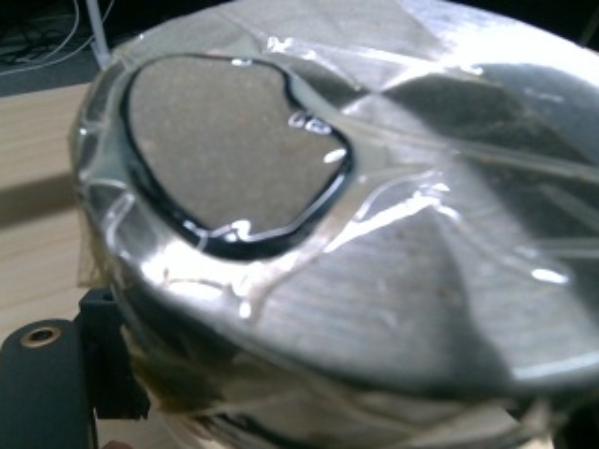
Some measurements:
- distance camera to the spot at pixel (45,101): 33.5 cm
- the spot at pixel (45,302) camera depth: 19.8 cm
- the spot at pixel (12,115) → the spot at pixel (66,40) length: 169.4 cm
- sensor-to-spot at pixel (12,115) distance: 31.6 cm
- the spot at pixel (2,302)-the spot at pixel (14,79) closer to camera: The spot at pixel (2,302)
